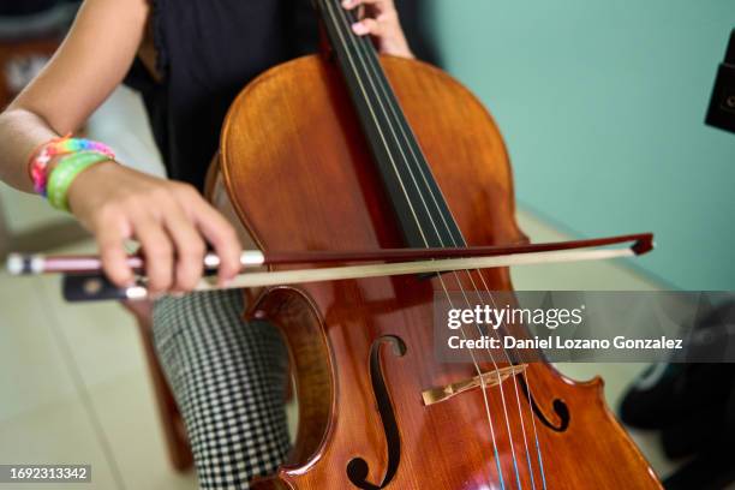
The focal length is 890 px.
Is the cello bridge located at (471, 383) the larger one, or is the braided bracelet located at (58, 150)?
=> cello bridge
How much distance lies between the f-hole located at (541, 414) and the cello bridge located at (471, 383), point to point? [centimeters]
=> 7.2
